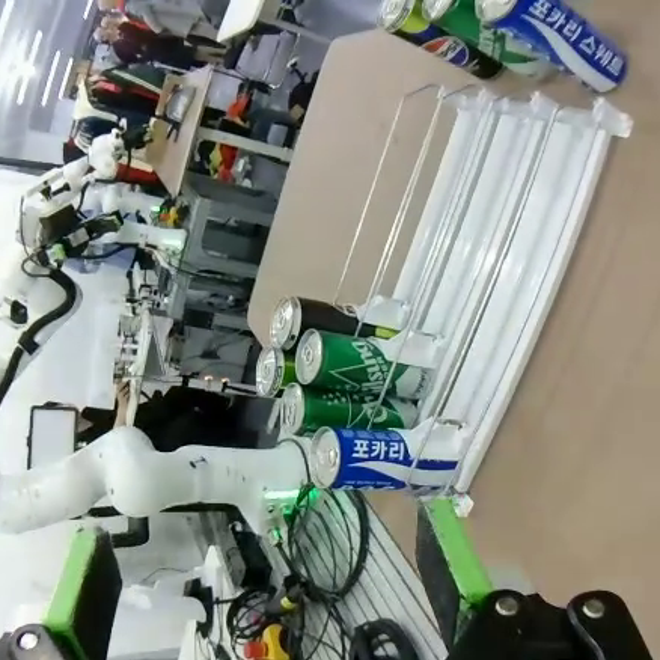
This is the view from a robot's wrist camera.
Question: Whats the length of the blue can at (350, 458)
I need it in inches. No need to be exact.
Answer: 5 inches.

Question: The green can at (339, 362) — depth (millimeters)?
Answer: 488 millimeters.

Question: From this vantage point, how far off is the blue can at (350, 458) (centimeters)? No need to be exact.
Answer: 43 centimeters.

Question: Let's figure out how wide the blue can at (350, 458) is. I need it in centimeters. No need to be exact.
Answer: 5 centimeters.

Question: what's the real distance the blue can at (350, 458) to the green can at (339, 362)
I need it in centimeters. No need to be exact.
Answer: 9 centimeters.

